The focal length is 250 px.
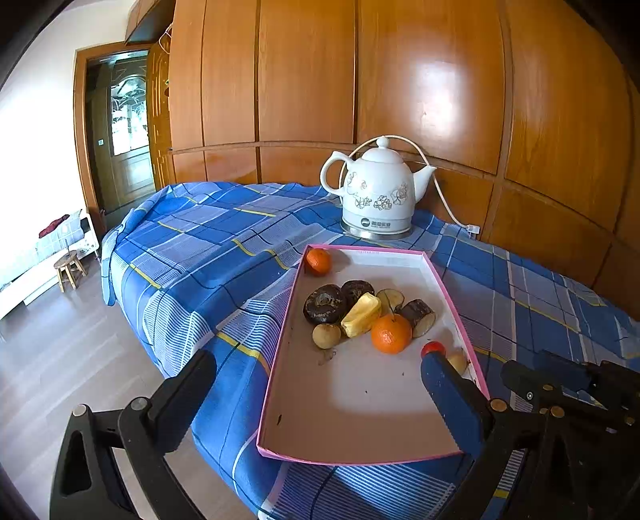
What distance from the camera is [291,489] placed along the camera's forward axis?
0.138 metres

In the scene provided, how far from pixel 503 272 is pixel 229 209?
2.201ft

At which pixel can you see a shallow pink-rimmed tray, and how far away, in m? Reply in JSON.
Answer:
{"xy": [280, 360], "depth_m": 0.213}

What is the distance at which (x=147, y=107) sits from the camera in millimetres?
1645

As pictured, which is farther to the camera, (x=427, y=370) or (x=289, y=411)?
(x=289, y=411)

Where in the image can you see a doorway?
[124,131]

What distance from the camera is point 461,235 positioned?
1.643 ft

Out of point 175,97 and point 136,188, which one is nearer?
point 175,97

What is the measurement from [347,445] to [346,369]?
0.078m

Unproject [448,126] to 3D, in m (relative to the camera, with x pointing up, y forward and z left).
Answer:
(0.355, 0.431, -0.303)

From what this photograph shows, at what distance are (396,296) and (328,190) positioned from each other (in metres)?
0.311

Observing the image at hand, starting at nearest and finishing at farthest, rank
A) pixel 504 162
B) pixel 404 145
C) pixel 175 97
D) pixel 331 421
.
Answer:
1. pixel 331 421
2. pixel 504 162
3. pixel 404 145
4. pixel 175 97

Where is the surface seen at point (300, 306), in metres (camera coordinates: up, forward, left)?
(-0.033, 0.294, 0.021)

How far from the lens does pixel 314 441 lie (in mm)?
164

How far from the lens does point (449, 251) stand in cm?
42.6

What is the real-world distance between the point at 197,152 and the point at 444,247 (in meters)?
1.135

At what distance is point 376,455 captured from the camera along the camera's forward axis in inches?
5.97

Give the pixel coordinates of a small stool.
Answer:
(67, 261)

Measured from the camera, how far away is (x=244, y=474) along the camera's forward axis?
5.23 inches

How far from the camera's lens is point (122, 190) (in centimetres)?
285.7
